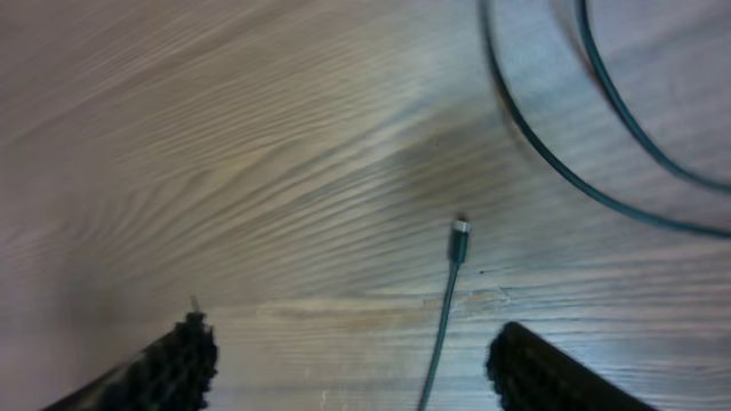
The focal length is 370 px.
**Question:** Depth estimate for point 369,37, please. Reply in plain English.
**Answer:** Judging by eye, point 369,37 is 23.9 cm from the camera.

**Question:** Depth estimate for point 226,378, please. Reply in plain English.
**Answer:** Judging by eye, point 226,378 is 33.9 cm from the camera.

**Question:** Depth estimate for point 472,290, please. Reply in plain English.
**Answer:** Judging by eye, point 472,290 is 24.9 cm from the camera.

